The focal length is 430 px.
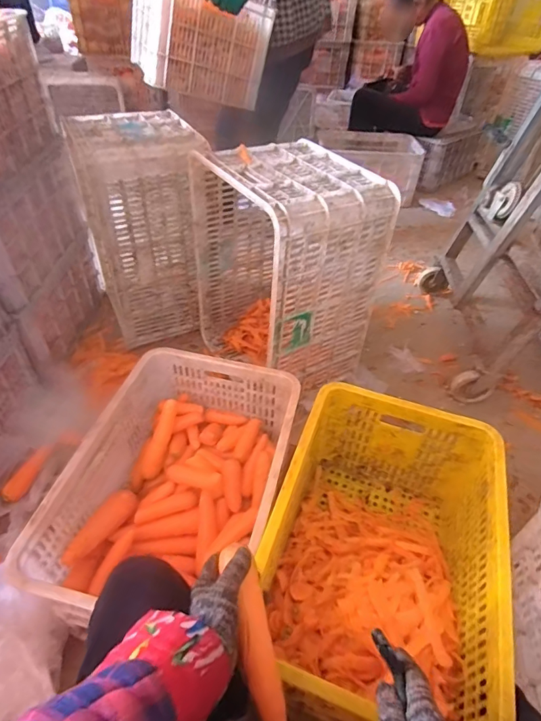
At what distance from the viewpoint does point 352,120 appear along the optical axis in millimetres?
2354

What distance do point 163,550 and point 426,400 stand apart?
0.84 meters

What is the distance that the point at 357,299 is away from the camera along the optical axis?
107.7cm

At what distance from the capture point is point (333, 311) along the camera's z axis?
1051mm

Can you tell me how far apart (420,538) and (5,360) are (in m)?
1.04

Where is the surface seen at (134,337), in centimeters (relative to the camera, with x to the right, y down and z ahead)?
(-42.8, -7.2, 134.8)

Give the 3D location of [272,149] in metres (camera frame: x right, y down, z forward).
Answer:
(0.004, -0.537, 1.084)

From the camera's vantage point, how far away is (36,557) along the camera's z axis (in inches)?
27.14

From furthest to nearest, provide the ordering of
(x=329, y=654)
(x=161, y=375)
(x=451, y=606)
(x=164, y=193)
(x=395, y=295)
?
(x=395, y=295)
(x=164, y=193)
(x=161, y=375)
(x=451, y=606)
(x=329, y=654)

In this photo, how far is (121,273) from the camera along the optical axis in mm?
1178

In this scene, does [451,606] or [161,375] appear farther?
[161,375]

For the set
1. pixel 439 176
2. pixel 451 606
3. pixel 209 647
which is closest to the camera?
pixel 209 647

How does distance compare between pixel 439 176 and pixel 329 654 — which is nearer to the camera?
pixel 329 654

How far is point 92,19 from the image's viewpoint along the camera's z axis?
2175mm

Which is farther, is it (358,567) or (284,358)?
(284,358)

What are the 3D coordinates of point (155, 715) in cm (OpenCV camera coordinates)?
(-9.3, 28.7, 34.5)

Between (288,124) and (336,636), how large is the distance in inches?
84.41

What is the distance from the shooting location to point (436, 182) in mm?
2466

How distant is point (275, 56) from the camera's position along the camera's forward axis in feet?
4.78

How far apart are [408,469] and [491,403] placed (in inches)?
18.47

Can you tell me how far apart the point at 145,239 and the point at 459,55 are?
1.96 m

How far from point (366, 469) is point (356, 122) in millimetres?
2078

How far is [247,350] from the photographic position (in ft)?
4.47
